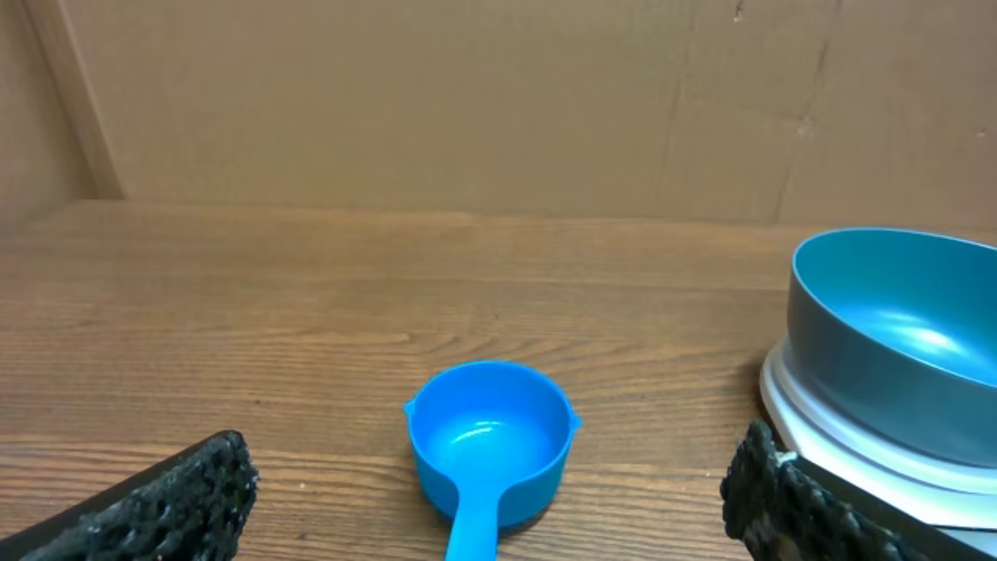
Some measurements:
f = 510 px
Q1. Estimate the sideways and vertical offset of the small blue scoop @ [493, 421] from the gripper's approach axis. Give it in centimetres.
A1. 0.4 centimetres left, 13.8 centimetres down

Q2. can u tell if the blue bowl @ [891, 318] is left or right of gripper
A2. right

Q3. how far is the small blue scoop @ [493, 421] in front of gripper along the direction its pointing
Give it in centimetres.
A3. 16.7 centimetres

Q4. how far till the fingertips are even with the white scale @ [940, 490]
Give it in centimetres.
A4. 11.5 centimetres

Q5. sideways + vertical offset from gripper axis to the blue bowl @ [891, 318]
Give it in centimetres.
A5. 27.1 centimetres right, 10.4 centimetres down

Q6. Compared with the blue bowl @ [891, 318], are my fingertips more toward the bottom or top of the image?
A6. bottom

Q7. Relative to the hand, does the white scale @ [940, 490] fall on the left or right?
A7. right

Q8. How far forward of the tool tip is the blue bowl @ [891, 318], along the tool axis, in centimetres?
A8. 23.0 centimetres

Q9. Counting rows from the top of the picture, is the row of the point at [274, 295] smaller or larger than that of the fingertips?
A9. smaller

